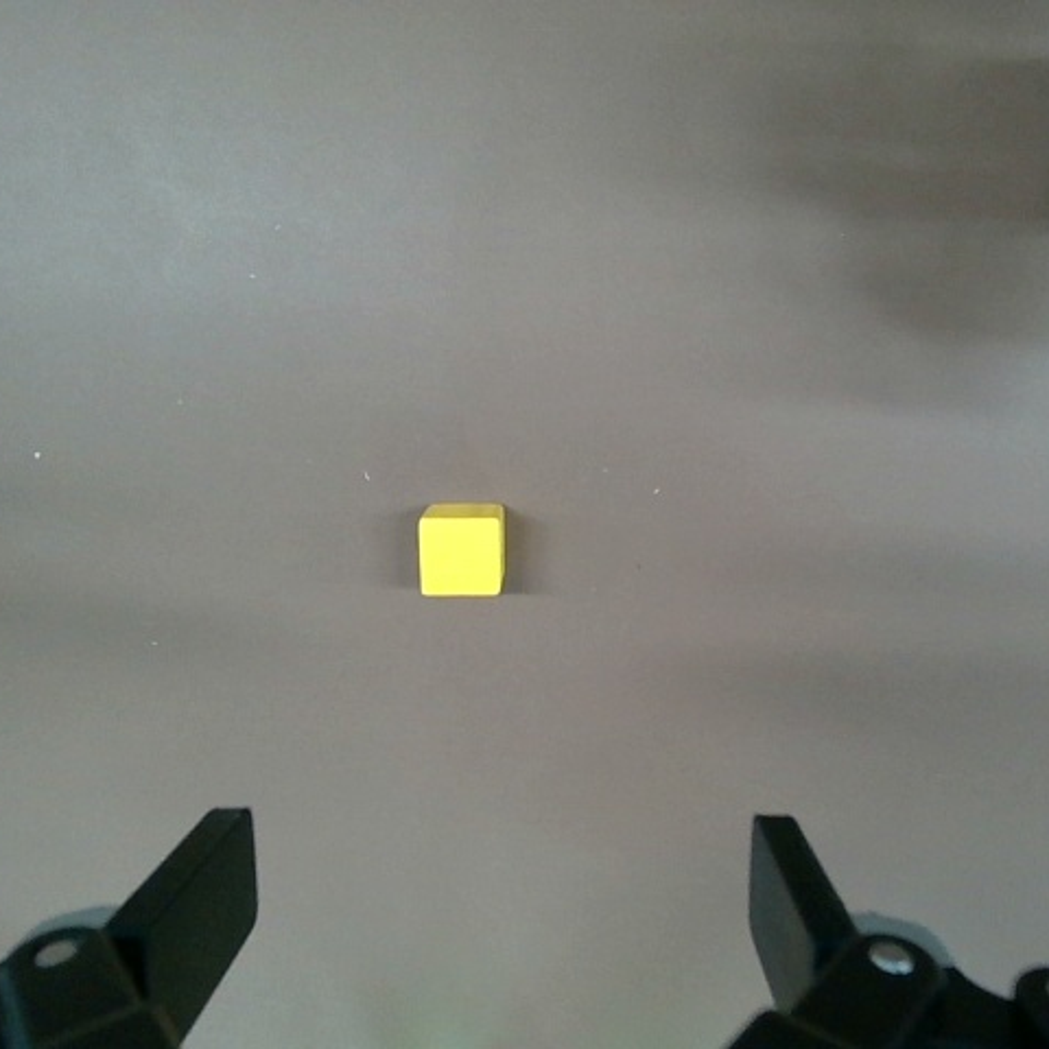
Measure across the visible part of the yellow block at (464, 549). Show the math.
True span ≈ 5.1 cm
Opposite edges: (420, 549), (503, 549)
Apparent span = 503 − 420 = 83 px
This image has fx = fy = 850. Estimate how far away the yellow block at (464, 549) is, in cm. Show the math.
Depth = focal length × true span / apparent span = 850 × 5.1 / 83 = 52.2 cm
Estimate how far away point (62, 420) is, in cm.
55.6
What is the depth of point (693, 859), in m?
0.619
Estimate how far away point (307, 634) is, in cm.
58.6
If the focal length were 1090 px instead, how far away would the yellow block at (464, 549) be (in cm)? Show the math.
Depth = focal length × true span / apparent span = 1090 × 5.1 / 83 = 67.0 cm
